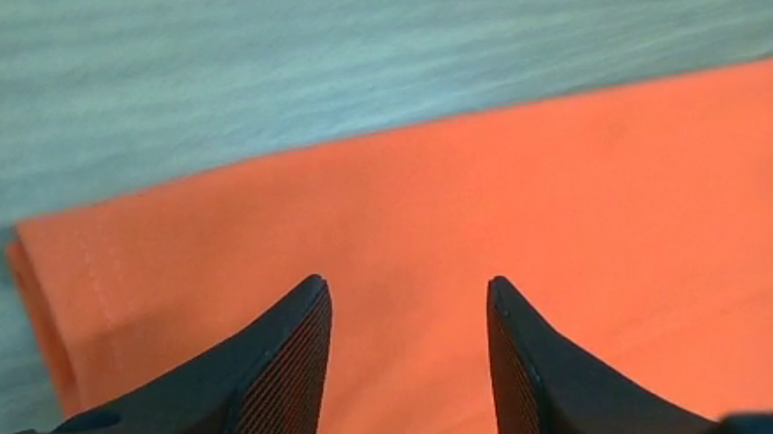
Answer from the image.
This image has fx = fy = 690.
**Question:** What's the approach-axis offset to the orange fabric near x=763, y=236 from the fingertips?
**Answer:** Still 4.0 inches.

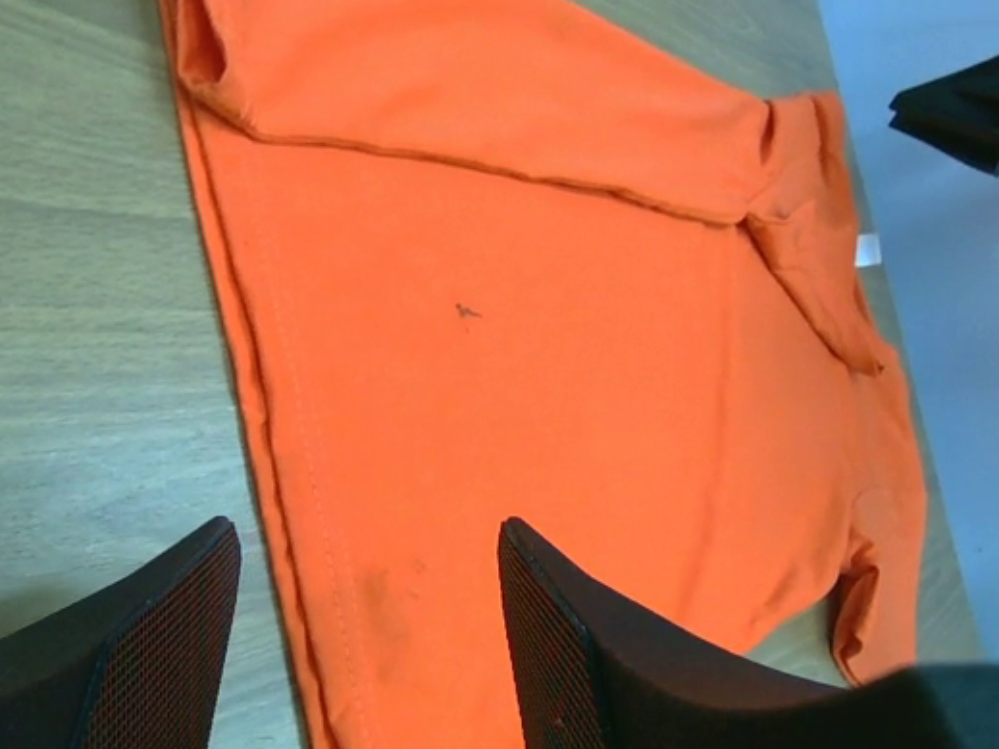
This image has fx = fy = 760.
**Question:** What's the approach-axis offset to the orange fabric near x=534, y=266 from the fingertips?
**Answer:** Still 7.0 inches.

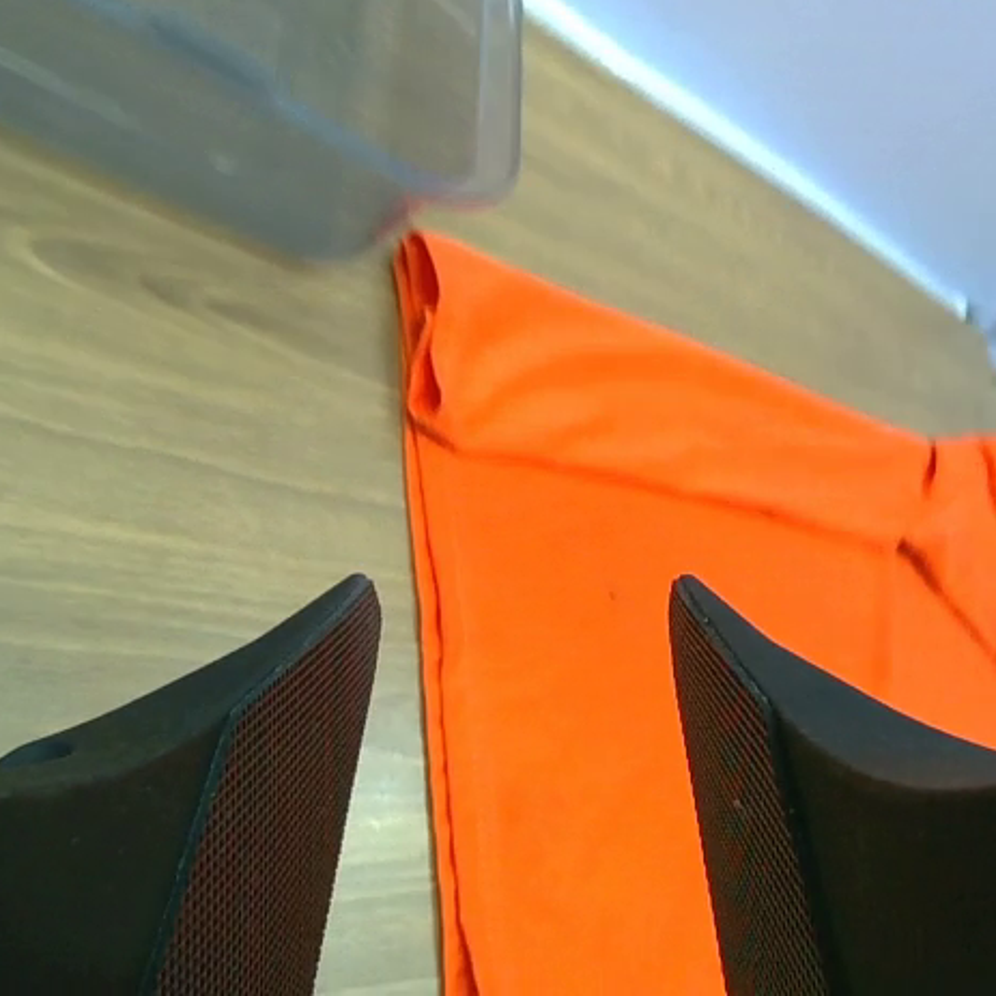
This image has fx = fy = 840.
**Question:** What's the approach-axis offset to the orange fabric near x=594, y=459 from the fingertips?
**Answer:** Still 7.2 inches.

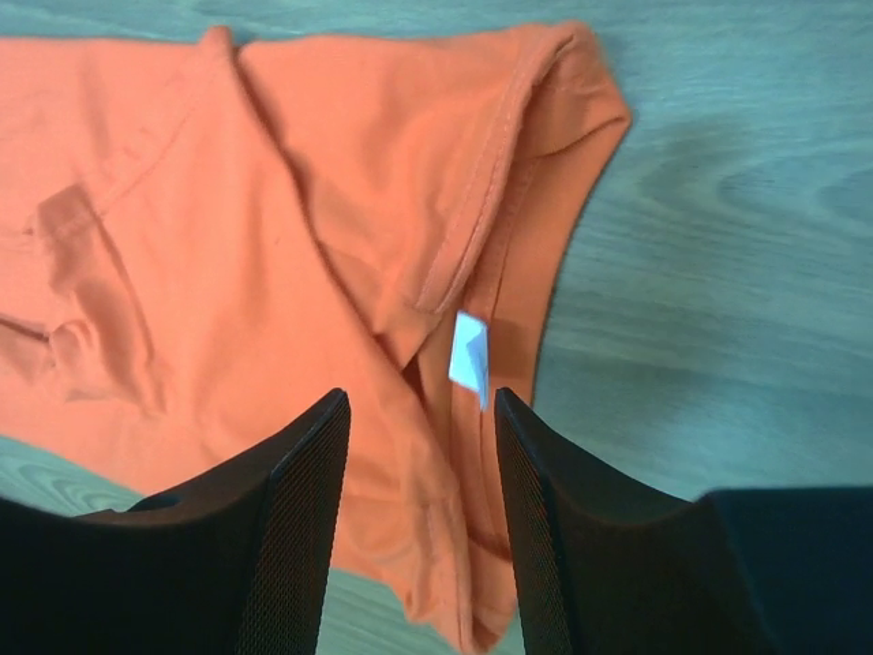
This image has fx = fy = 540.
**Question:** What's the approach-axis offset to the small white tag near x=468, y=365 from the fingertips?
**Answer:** Still 1.2 inches.

